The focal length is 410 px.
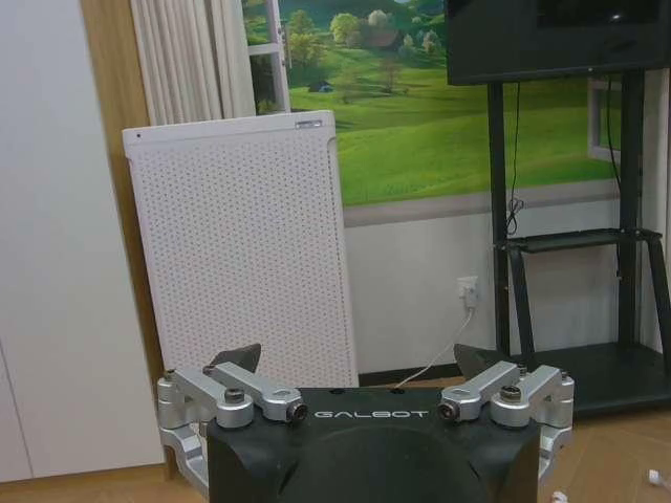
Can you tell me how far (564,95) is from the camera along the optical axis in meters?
1.60

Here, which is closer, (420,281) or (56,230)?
(56,230)

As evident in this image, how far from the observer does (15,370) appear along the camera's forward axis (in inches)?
46.29

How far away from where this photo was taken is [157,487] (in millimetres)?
1243

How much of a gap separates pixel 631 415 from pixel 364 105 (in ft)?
4.73

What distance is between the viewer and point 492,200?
154.7 centimetres

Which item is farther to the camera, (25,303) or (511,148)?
(511,148)

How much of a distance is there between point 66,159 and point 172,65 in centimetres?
51.4

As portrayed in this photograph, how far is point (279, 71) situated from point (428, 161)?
66.3 cm

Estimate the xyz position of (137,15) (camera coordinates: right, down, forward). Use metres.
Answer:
(-0.668, -0.801, 1.359)

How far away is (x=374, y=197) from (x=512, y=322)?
79.0 cm

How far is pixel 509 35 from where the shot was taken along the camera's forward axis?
131.3 centimetres

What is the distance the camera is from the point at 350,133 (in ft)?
5.22

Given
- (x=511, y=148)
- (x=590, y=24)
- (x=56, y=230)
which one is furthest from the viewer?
(x=511, y=148)

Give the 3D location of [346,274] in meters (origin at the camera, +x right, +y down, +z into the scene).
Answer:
(0.022, 0.050, 1.151)

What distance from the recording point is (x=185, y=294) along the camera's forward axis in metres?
1.14

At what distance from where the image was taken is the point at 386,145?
5.265ft

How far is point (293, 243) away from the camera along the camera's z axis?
1129 mm

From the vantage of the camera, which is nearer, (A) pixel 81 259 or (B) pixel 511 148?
(A) pixel 81 259

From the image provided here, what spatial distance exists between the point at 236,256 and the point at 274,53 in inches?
33.74

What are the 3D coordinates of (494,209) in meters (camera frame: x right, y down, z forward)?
(0.582, -0.175, 1.541)

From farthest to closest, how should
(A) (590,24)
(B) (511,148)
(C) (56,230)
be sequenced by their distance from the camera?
1. (B) (511,148)
2. (A) (590,24)
3. (C) (56,230)

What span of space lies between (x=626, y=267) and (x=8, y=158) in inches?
82.30
